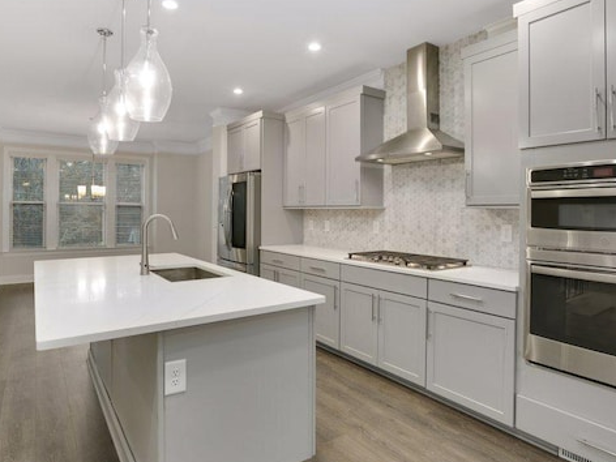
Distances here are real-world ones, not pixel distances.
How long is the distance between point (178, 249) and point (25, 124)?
3.45 meters

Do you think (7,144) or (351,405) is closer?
(351,405)

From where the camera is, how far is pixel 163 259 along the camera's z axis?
132 inches

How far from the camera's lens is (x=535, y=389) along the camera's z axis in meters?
2.21

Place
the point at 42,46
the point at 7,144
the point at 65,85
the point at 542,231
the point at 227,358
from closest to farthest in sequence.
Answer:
the point at 227,358
the point at 542,231
the point at 42,46
the point at 65,85
the point at 7,144

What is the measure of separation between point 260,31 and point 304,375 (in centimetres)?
254

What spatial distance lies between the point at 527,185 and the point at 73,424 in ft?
9.95

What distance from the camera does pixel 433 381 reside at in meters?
2.74

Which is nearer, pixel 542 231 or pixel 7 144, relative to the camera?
pixel 542 231

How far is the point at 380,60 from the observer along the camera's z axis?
143 inches

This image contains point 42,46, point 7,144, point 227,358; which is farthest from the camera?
point 7,144

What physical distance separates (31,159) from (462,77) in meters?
7.32

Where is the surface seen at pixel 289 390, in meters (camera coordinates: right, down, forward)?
(-0.09, 0.75, 1.92)

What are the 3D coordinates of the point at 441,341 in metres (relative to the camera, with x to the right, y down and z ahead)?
(0.88, 0.72, 2.67)

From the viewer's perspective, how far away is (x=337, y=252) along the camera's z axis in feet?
13.8

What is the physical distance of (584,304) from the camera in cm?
202

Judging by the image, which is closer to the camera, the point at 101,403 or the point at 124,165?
the point at 101,403

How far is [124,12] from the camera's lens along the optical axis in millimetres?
2762

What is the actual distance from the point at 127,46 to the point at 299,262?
8.10ft

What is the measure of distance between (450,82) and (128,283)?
2832 mm

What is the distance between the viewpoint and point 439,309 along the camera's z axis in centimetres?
268

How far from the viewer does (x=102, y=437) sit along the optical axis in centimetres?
237

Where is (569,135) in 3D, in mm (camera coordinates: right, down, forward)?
(1337, -491, 2041)
